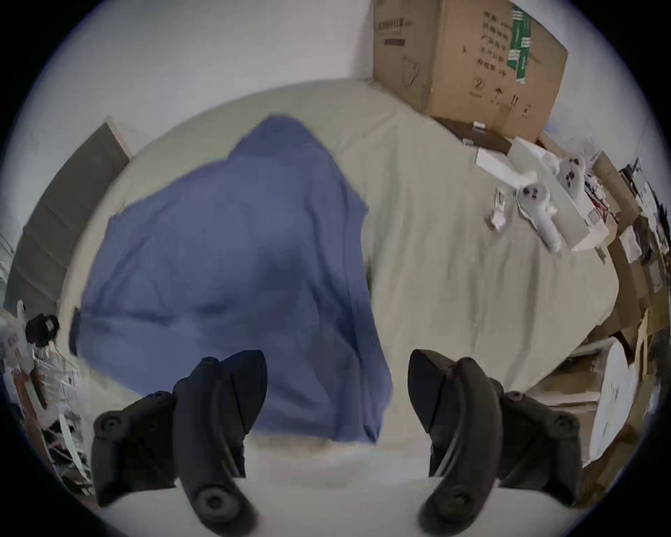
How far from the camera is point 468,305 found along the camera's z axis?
17.5cm

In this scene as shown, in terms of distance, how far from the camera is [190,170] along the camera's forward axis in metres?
0.338

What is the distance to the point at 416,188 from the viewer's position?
255mm

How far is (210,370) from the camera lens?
0.210 feet

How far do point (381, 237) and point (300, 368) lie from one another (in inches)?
6.38

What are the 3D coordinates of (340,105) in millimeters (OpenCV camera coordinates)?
(15, -459, 434)

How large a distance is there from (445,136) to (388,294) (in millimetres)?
411

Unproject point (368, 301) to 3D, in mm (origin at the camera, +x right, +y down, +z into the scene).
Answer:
(31, 30, 179)

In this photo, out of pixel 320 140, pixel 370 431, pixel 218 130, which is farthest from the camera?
pixel 218 130

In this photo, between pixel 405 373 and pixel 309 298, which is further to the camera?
pixel 309 298

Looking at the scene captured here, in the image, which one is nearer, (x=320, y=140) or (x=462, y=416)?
(x=462, y=416)

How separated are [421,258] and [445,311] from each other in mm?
62

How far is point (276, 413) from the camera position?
0.140m

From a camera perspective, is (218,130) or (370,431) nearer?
(370,431)

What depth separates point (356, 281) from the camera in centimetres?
18.5

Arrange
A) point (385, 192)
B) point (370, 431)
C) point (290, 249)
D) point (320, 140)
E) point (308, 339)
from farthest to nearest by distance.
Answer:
point (320, 140)
point (385, 192)
point (290, 249)
point (308, 339)
point (370, 431)

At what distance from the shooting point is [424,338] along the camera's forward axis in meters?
0.166

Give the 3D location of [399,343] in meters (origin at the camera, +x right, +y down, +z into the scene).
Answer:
(0.058, 0.067, 0.167)

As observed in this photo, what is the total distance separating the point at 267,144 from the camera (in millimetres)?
321

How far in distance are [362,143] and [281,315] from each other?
0.321m

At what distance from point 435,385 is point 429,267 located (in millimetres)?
145

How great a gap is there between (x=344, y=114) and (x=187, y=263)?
0.468 metres

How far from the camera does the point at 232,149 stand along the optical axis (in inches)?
13.87
